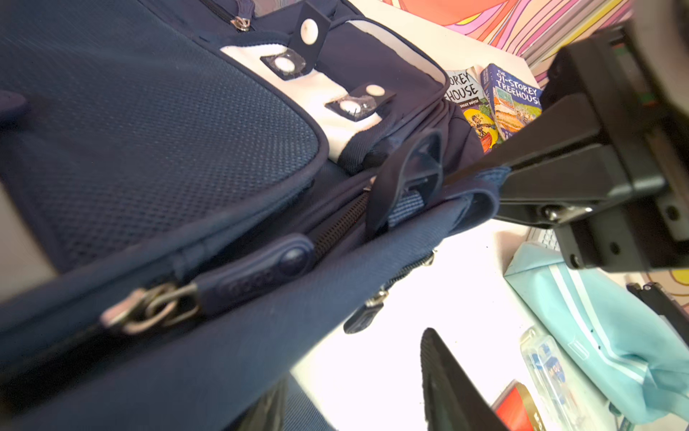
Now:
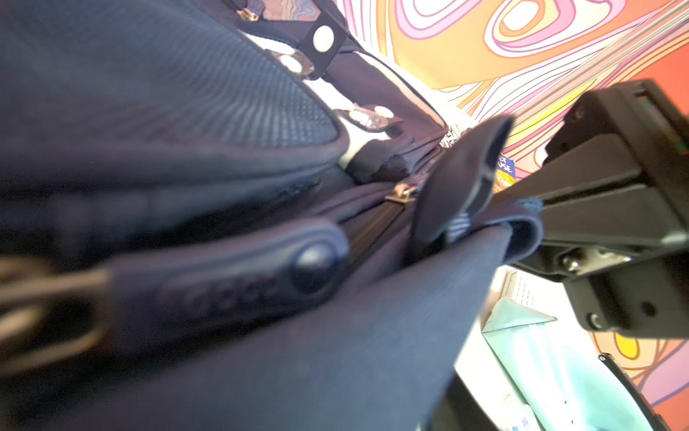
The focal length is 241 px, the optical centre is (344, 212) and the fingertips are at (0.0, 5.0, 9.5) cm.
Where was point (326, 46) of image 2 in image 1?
[313, 38]
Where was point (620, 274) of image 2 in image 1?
[595, 219]
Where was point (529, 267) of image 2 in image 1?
[515, 220]
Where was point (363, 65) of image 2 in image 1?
[357, 34]
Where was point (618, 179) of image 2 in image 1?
[578, 140]
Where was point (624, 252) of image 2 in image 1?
[584, 204]
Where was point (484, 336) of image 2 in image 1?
[506, 279]
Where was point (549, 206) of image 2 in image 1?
[516, 171]
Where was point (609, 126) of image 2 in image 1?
[578, 84]
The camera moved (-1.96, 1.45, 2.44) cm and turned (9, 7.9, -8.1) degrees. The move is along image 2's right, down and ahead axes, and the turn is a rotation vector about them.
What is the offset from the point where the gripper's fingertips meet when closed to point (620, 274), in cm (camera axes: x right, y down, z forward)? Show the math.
Match in image 1: (595, 219)
Lens distortion: small
With the camera's turn undone = (595, 219) rotated by (-9, -7.9, 8.1) degrees = (534, 284)
Shift in x = 534 - 620 = -86 px
Pixels from centre = 534 - 344 = 190 px
Depth = (focal length * move right - pixels from centre * move ahead) / shift = (241 * (-1.96) - 190 * 2.44) / (-86) = (-472.36 - 463.6) / (-86) = -935.96 / (-86) = 10.9 cm
Right of the camera: about 12.5 cm
Down from the camera: about 2.6 cm
Offset = (right, down, depth) - fingertips = (12.5, 2.6, 10.9) - (0.0, 5.0, 9.5) = (12.5, -2.4, 1.4) cm
Between the fingers? no
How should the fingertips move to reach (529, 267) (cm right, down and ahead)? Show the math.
Match in image 1: (515, 220)
Lens distortion: small
With the camera's turn undone = (515, 220) rotated by (-9, -7.9, 8.1) degrees = (467, 277)
Shift in x = 467 - 529 = -62 px
Pixels from centre = 467 - 344 = 123 px
Depth = (focal length * move right - pixels from centre * move ahead) / shift = (241 * (-1.96) - 123 * 2.44) / (-62) = (-472.36 - 300.12) / (-62) = -772.48 / (-62) = 12.5 cm
Right of the camera: about 9.6 cm
Down from the camera: about 2.7 cm
Offset = (right, down, depth) - fingertips = (9.6, 2.7, 12.5) - (0.0, 5.0, 9.5) = (9.6, -2.3, 3.0) cm
Between the fingers? no
